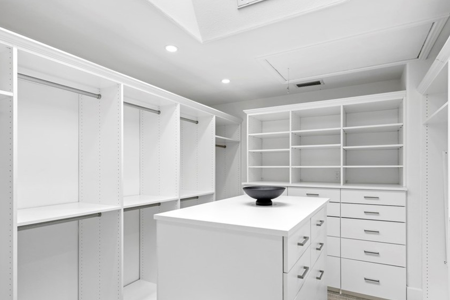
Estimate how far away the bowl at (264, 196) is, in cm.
174.2
